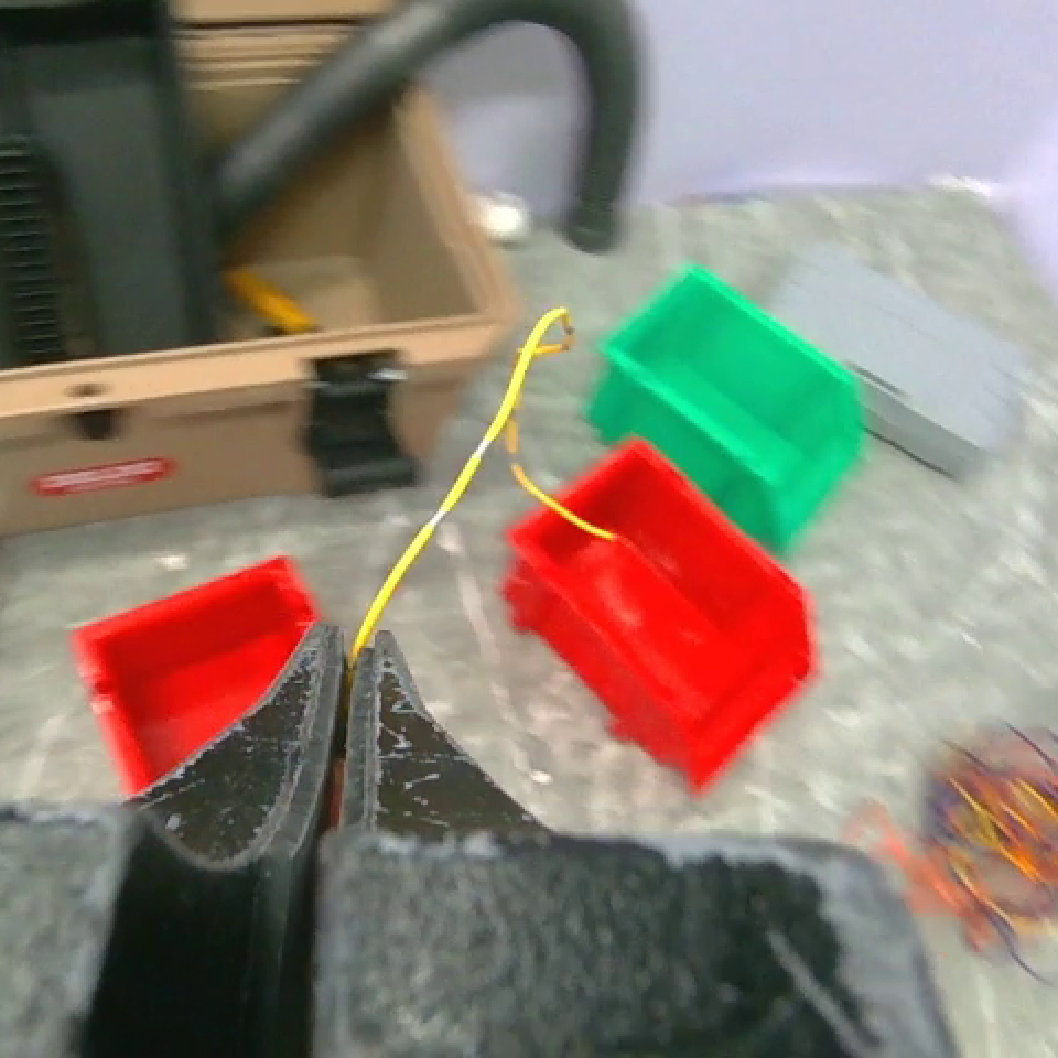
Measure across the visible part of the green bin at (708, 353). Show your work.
Real span ≈ 18.2 cm
Edge pixels: (619, 329), (834, 483)
Span in the image = √((834 − 619)² + (483 − 329)²) = 264 px
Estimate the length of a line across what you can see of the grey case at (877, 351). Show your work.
Real span ≈ 19.8 cm
Edge pixels: (776, 295), (1017, 430)
Span in the image = √((1017 − 776)² + (430 − 295)²) = 276 px
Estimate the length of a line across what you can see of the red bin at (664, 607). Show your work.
Real span ≈ 12.8 cm
Edge pixels: (585, 680), (736, 529)
Span in the image = √((736 − 585)² + (680 − 529)²) = 214 px
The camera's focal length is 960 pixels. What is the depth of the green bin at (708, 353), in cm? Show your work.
Depth = focal length × real span / span in the image = 960 × 18.2 / 264 = 66.2 cm
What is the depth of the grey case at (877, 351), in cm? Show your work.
Depth = focal length × real span / span in the image = 960 × 19.8 / 276 = 68.9 cm
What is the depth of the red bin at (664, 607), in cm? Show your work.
Depth = focal length × real span / span in the image = 960 × 12.8 / 214 = 57.4 cm
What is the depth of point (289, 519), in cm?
62.1
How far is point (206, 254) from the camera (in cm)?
56.3
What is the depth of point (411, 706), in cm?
10.8
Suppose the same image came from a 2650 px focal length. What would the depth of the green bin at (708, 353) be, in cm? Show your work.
Depth = focal length × real span / span in the image = 2650 × 18.2 / 264 = 182.7 cm
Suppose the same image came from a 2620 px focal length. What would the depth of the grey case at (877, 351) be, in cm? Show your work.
Depth = focal length × real span / span in the image = 2620 × 19.8 / 276 = 188.0 cm
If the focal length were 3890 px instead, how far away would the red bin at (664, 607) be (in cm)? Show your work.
Depth = focal length × real span / span in the image = 3890 × 12.8 / 214 = 232.7 cm
